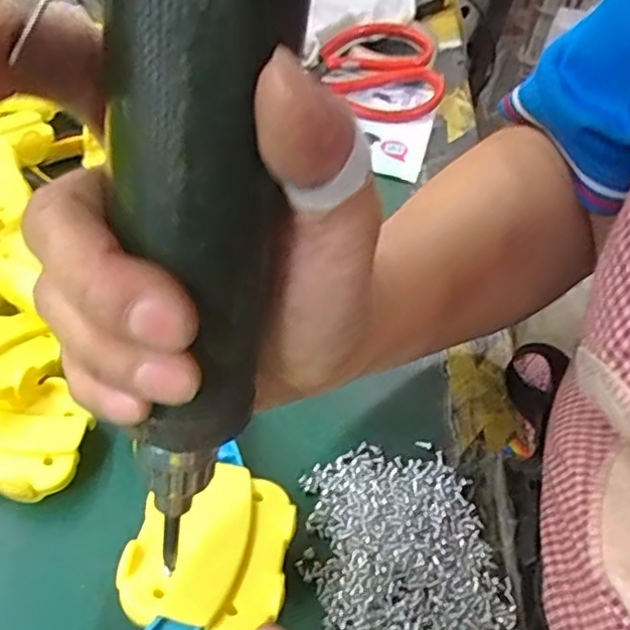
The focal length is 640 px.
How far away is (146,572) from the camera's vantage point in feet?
0.759

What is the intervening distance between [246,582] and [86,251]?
6.07 inches

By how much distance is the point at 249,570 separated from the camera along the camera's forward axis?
0.795ft

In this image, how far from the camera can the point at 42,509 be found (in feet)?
0.975

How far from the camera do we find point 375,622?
275 mm

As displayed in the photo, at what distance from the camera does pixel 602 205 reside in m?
0.307

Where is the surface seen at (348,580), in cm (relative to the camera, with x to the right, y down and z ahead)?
(1.6, 12.6, 28.8)

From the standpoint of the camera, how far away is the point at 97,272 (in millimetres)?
140

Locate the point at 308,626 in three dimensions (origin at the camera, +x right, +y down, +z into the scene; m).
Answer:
(-0.003, 0.143, 0.274)

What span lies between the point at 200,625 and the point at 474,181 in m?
0.215

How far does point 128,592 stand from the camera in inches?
8.85

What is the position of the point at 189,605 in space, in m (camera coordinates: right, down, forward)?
(-0.047, 0.108, 0.221)

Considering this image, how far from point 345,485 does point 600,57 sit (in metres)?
0.213

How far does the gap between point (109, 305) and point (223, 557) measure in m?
0.143

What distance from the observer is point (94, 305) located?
140 mm

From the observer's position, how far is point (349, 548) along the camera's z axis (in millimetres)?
300
